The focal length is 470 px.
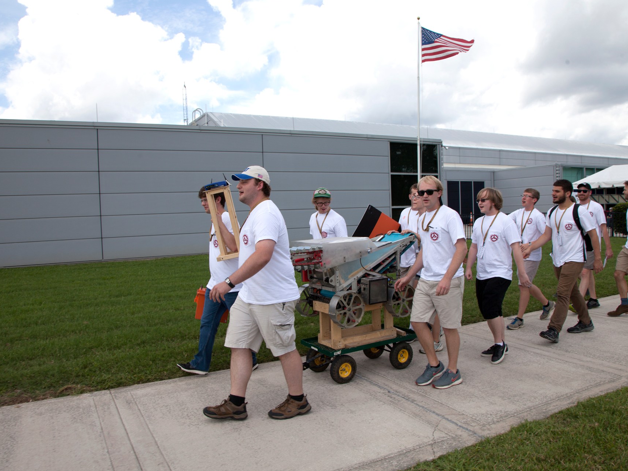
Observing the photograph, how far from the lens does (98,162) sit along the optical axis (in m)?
14.8

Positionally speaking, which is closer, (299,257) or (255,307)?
(255,307)

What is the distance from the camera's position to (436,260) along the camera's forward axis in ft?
13.9

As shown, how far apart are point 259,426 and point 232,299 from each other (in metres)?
1.36

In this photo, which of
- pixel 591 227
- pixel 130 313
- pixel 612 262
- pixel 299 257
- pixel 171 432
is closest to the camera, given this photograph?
pixel 171 432

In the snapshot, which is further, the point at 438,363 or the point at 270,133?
the point at 270,133

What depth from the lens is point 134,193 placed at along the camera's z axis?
15346 millimetres

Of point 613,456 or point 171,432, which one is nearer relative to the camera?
point 613,456

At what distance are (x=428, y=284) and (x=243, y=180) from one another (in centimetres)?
193

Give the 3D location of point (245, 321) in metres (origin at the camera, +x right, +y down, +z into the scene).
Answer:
(-0.53, 0.66, 3.61)

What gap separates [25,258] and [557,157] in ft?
135

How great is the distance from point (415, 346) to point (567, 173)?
35351 mm

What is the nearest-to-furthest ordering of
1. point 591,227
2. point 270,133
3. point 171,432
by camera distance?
point 171,432 < point 591,227 < point 270,133

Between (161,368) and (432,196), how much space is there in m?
3.13

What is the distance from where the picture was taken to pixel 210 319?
4534 millimetres

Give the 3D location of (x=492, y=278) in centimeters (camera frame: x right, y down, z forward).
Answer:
(183, 44, 477)

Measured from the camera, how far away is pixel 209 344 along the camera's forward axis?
457 centimetres

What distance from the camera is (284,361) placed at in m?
3.63

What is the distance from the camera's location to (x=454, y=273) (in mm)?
4042

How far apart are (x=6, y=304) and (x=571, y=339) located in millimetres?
8602

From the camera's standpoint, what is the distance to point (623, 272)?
6696mm

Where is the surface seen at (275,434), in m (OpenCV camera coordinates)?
(-0.28, 1.43, 3.36)

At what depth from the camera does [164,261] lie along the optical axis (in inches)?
561
